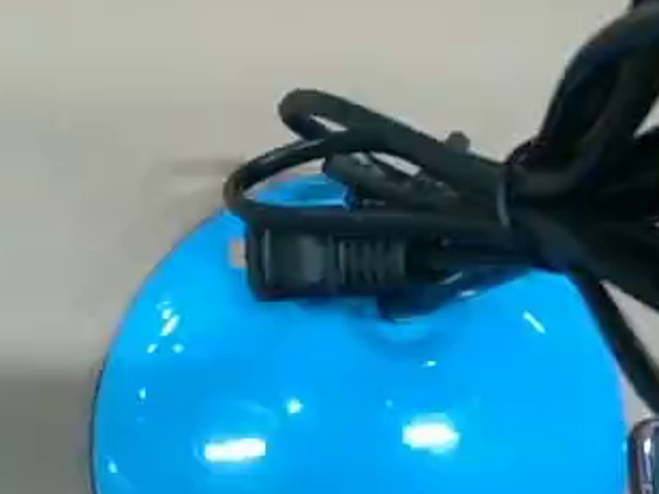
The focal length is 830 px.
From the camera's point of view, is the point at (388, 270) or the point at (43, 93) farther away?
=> The point at (43, 93) is further.
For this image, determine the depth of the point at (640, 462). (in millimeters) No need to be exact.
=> I'd say 225mm.
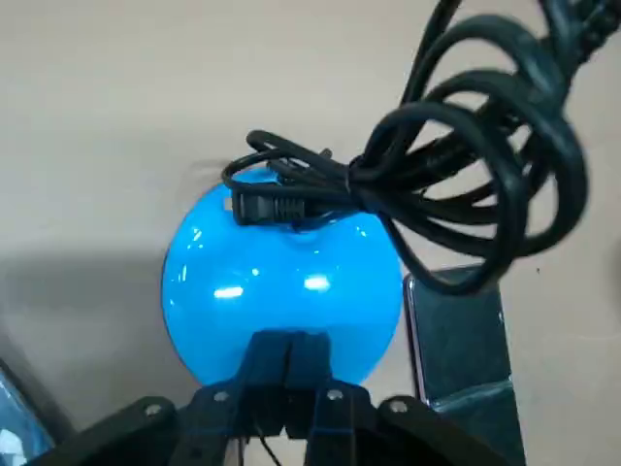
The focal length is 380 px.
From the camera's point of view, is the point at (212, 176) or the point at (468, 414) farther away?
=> The point at (468, 414) is further.
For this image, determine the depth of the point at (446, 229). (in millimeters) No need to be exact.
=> I'd say 88mm.
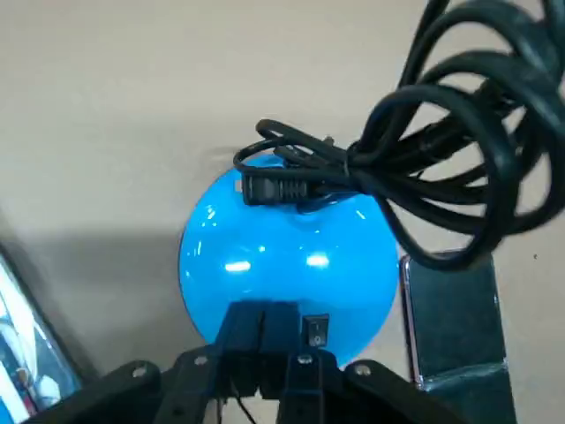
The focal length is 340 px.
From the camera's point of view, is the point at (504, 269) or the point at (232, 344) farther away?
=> The point at (504, 269) is further.
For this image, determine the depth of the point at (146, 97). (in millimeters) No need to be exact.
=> I'd say 205mm.
